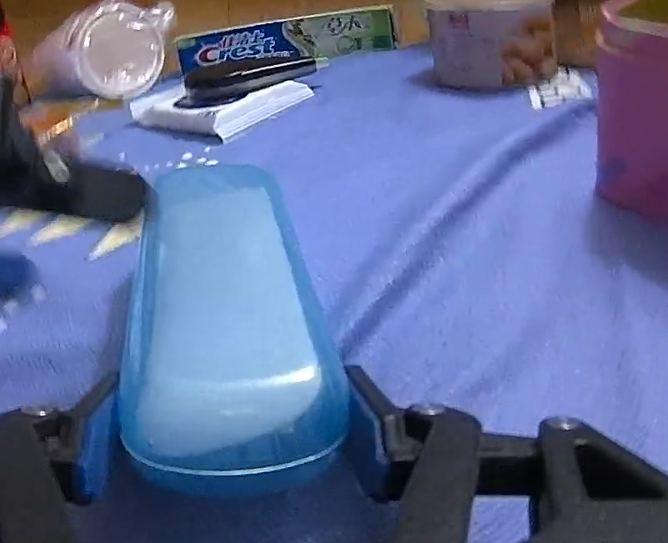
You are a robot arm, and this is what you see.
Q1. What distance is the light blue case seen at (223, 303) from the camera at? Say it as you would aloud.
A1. thirteen centimetres

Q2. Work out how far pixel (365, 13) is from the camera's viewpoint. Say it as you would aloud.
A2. forty-eight centimetres

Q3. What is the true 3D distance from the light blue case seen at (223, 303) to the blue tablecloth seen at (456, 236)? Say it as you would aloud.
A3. thirteen centimetres

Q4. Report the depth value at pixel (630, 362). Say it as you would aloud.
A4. seventeen centimetres

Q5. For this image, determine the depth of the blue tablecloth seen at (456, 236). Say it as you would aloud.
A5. twenty-four centimetres

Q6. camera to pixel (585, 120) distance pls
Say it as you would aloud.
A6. thirty centimetres

